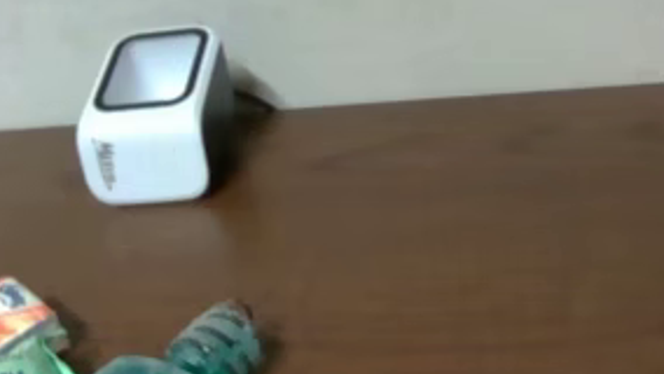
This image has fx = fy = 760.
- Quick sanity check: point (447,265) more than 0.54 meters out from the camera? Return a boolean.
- false
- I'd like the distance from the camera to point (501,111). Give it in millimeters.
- I'd estimate 547 millimeters.
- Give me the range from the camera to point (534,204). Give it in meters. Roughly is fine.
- The depth is 0.43 meters.
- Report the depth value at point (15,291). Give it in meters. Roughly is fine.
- 0.40 meters.
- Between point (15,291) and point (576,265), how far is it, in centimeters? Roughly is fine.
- Looks like 29 centimeters.
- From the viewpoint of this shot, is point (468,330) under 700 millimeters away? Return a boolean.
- true
